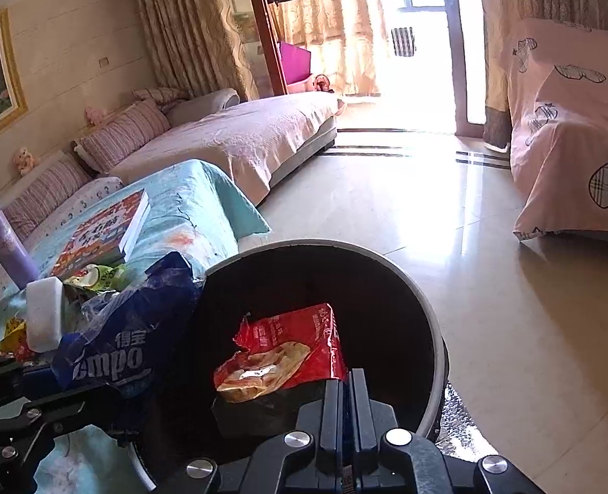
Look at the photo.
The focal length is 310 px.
the surface at [543, 189] depth from viewpoint: 70.7 cm
line length the surface at [139, 101] to the surface at [338, 461]: 288.0 cm
camera-nearest of the surface at [91, 363] and the surface at [336, 416]: The surface at [336, 416]
the surface at [134, 419] depth estimate: 13.3 cm
range to the surface at [139, 101]: 219.7 cm
depth to the surface at [338, 461]: 6.5 cm
camera-to-surface at [544, 221] distance: 74.1 cm
